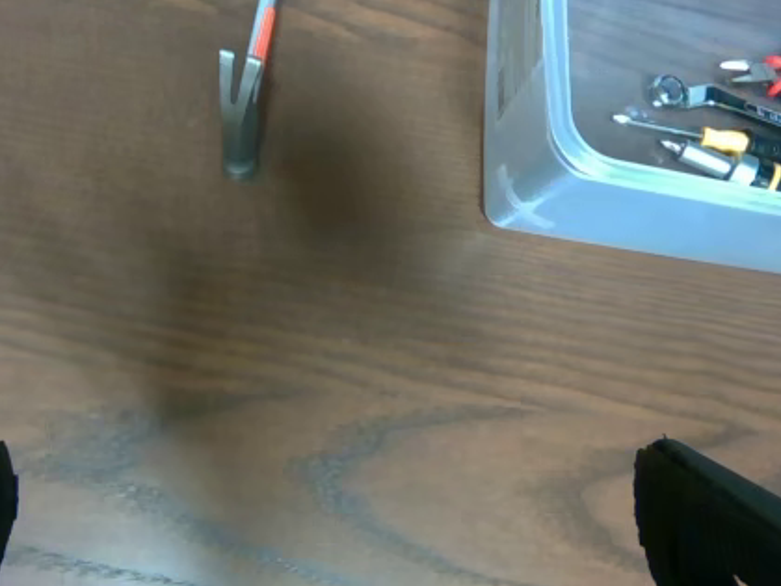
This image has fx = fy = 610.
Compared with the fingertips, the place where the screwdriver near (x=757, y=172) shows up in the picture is higher.
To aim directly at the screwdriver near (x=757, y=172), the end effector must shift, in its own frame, down.
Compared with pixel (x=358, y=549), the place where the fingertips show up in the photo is higher.
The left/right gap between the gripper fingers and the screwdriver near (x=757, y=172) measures 21.4 cm right.
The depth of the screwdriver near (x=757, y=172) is 31.1 cm.
